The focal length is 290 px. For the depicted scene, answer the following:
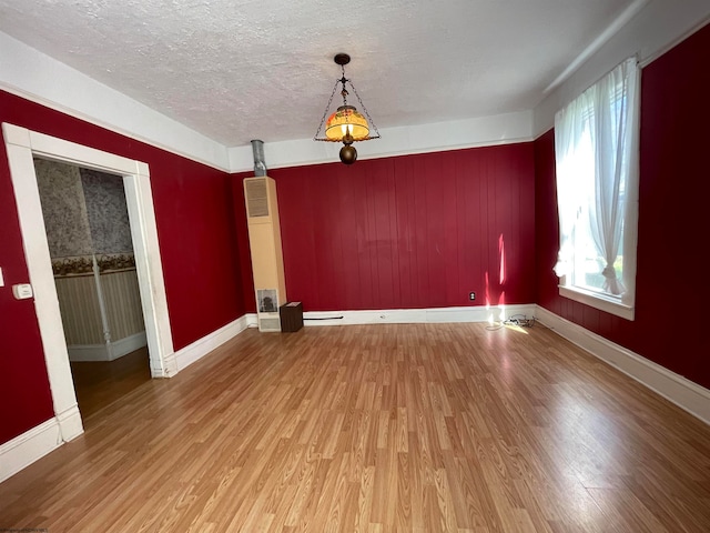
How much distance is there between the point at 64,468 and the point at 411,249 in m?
4.16

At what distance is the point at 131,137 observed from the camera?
301 centimetres

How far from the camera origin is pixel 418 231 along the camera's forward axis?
4.47m

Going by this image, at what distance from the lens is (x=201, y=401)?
2.67 meters

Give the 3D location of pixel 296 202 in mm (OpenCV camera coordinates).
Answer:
(-948, -1038, 4695)

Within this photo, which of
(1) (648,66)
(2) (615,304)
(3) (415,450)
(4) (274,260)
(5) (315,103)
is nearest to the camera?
(3) (415,450)

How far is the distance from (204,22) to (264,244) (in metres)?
2.88

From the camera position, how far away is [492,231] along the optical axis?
4.29 metres

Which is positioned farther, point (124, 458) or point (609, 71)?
point (609, 71)

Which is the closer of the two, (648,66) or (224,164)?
(648,66)

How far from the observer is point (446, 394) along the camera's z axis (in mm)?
2498

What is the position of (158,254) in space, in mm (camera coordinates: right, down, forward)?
(-2199, -130, 3221)

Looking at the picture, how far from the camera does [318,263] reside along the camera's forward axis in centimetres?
477

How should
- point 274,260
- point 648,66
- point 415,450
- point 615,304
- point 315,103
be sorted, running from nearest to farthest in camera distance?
1. point 415,450
2. point 648,66
3. point 615,304
4. point 315,103
5. point 274,260

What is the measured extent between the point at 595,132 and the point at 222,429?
4186 mm

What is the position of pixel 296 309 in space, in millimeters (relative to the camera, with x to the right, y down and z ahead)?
(-926, 679, 4586)

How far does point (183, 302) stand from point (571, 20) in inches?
185

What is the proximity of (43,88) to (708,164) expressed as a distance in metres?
4.78

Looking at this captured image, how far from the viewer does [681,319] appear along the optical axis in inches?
83.2

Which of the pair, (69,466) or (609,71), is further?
(609,71)

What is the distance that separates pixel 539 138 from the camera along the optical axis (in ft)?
13.0

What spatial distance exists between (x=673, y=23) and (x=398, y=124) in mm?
2781

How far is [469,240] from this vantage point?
437 cm
